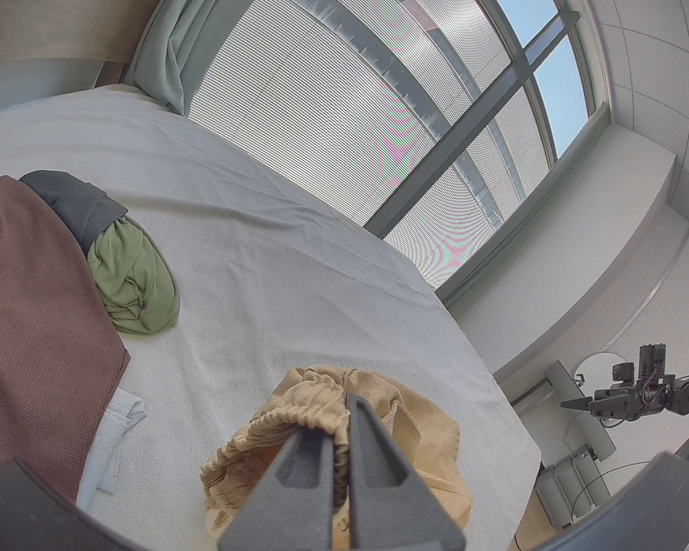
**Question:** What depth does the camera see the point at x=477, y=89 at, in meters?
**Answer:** 1.154 meters.

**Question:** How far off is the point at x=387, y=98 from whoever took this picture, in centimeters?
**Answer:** 105.9 centimeters.

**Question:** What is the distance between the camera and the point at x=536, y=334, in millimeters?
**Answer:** 1510 millimeters.

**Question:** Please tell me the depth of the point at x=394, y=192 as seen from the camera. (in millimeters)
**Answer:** 1487 millimeters.

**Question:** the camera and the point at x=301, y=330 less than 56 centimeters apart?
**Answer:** Yes.

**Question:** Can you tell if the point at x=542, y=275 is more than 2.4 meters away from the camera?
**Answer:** No.

